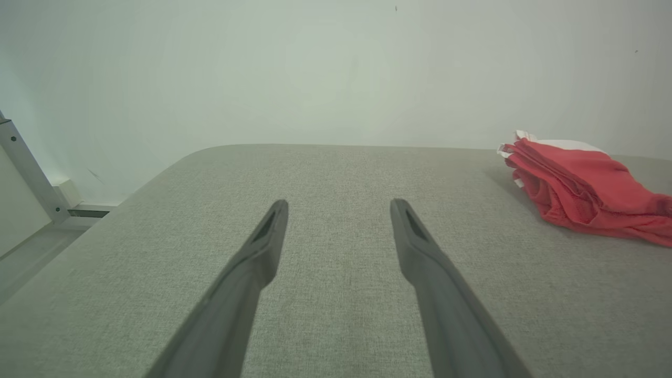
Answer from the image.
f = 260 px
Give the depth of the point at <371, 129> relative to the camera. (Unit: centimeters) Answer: around 67.1 centimeters
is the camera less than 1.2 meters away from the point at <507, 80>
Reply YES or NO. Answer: YES
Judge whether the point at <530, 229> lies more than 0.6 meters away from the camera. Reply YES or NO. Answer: NO
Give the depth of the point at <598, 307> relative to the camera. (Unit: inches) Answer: around 8.1 inches
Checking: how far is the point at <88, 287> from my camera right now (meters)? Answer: around 0.230 meters
